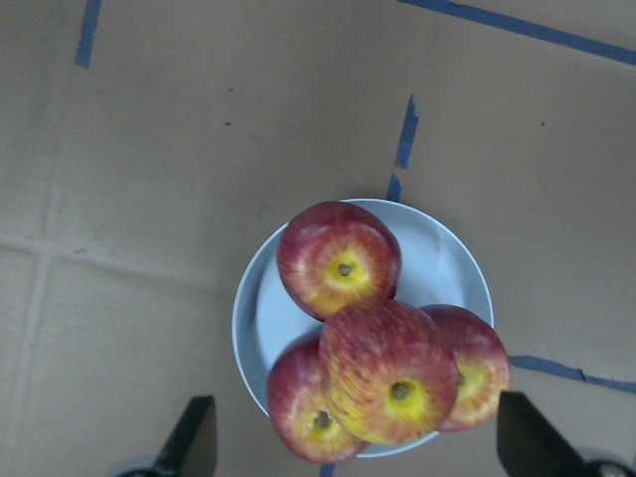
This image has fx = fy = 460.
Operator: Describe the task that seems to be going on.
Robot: A gripper seems to be picking up fruit from a dish or putting it there.
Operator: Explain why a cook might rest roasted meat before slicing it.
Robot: Resting helps the meat hold on to its juices when it is cut.
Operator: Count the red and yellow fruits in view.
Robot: Four fruits
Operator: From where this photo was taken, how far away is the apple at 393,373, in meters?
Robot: 0.228 m.
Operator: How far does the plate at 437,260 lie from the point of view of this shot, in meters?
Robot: 0.340 m.
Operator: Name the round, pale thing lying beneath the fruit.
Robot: A light blue plate or shallow bowl
